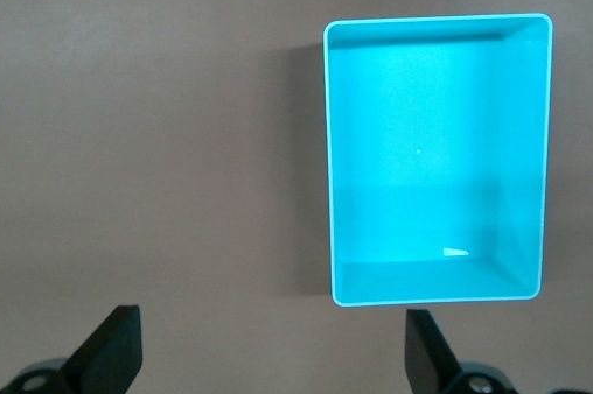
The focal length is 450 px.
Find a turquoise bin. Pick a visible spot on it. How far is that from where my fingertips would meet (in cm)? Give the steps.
Where the fingertips would meet: at (277, 318), depth ≈ 16.4 cm
Turquoise bin: at (438, 100), depth ≈ 57.4 cm
Ahead = object depth - fingertip depth = 57.4 - 16.4 = 41.0 cm
Right of the fingertips ≈ 17.7 cm
Down from the fingertips ≈ -12.8 cm
Straight-line distance = sqrt(ahead^2 + right^2 + down^2) = sqrt(41.0^2 + 17.7^2 + (-12.8)^2) = 46.5 cm
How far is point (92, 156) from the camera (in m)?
0.591
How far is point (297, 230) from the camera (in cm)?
60.1
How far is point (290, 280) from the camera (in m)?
0.610
